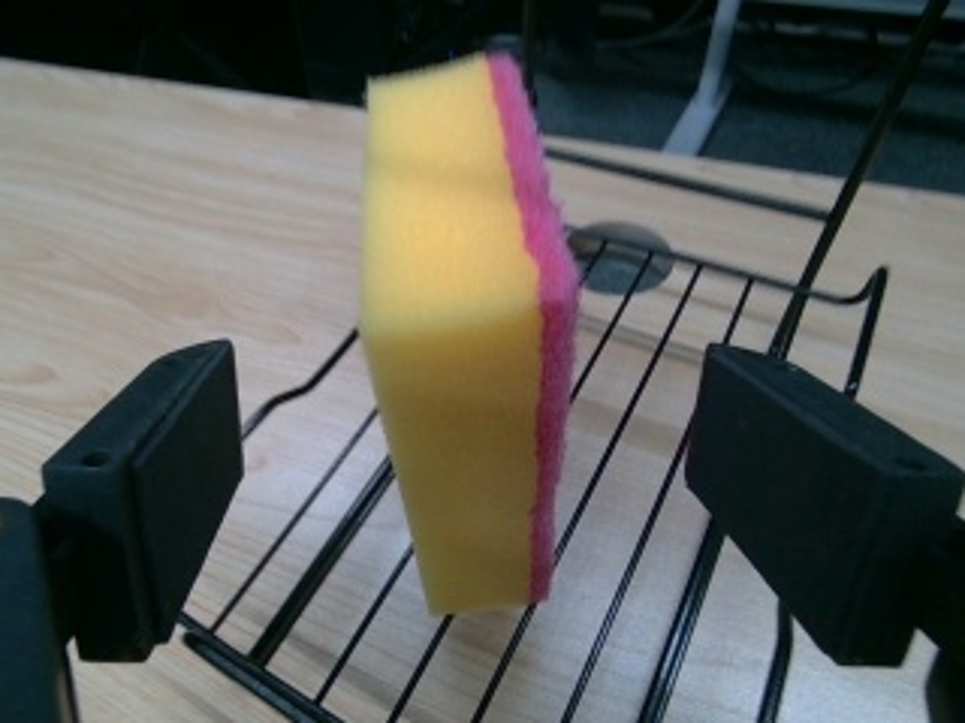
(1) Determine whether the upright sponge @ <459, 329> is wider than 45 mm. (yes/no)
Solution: no
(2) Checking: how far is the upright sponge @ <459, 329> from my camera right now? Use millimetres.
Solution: Estimated at 88 mm.
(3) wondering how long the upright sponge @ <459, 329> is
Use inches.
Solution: I make the upright sponge @ <459, 329> about 4.9 in.
